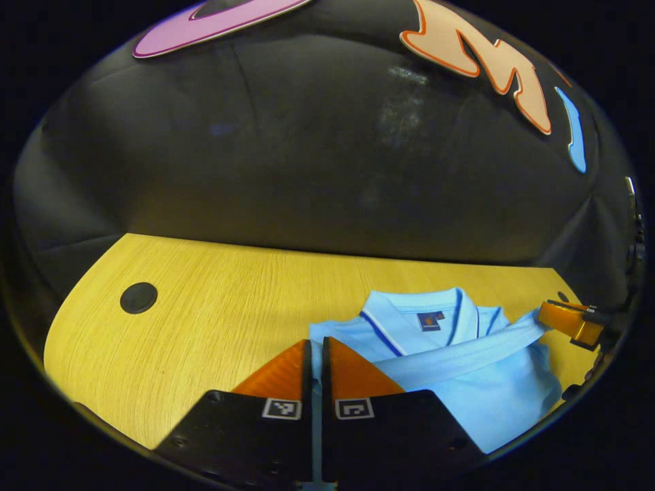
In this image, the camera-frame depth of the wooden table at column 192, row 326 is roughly 0.16 m.
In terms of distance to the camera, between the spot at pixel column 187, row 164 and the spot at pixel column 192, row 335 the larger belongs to the spot at pixel column 187, row 164.
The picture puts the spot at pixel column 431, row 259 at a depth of 0.32 m.
